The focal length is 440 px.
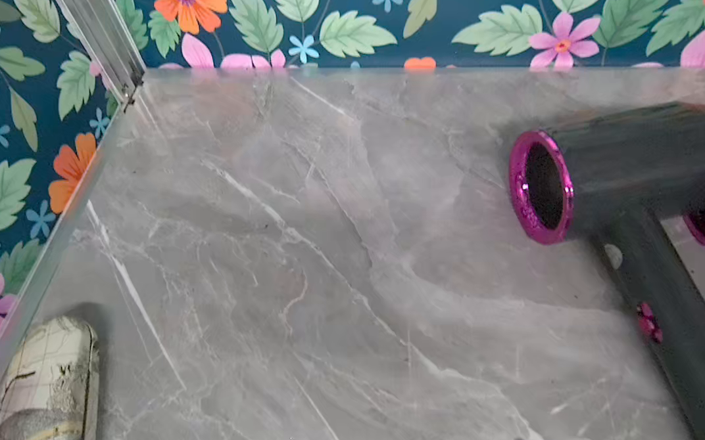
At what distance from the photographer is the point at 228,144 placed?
16.67 inches

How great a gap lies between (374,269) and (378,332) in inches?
1.84

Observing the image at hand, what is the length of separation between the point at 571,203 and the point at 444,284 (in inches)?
3.83

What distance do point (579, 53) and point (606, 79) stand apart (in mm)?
36

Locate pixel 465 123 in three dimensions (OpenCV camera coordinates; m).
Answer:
(0.099, -0.082, 0.414)

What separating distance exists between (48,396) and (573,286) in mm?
359

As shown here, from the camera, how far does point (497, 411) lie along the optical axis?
0.286 m

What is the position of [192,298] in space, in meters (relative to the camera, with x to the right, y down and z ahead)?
(-0.128, 0.058, 0.336)

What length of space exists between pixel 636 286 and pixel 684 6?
0.256 meters

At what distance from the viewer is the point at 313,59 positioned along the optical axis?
0.476m

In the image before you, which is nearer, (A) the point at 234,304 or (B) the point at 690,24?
(A) the point at 234,304

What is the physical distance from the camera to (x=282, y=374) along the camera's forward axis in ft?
0.993

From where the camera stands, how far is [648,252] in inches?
11.69

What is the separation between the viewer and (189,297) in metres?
0.337

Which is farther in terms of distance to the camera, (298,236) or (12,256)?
(12,256)

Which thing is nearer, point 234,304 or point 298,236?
point 234,304

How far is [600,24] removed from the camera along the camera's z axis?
421 mm

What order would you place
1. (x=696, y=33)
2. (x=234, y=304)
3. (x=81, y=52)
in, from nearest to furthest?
(x=234, y=304)
(x=696, y=33)
(x=81, y=52)

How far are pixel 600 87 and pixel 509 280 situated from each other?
21.0cm

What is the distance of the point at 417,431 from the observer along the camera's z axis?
0.282m

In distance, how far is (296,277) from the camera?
34.1cm

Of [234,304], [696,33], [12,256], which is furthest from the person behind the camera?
[696,33]

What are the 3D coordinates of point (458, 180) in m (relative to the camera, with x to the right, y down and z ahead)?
(0.086, -0.031, 0.382)
